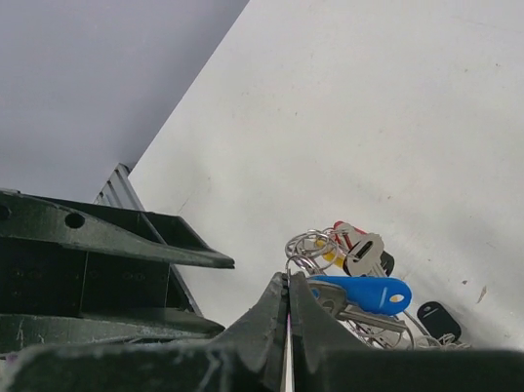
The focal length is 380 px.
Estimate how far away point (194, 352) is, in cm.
3.4
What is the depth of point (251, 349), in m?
0.077
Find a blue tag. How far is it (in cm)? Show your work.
Position in the image: (385, 296)
Edge pixels: (360, 306), (362, 277)
Apparent size = sqrt((362 - 360)^2 + (306 - 277)^2) = 29 px
Real size: about 1.3 cm
Depth = focal length * real size / apparent size = 380 * 1.3 / 29 = 17.0 cm
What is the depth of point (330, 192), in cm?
42.3
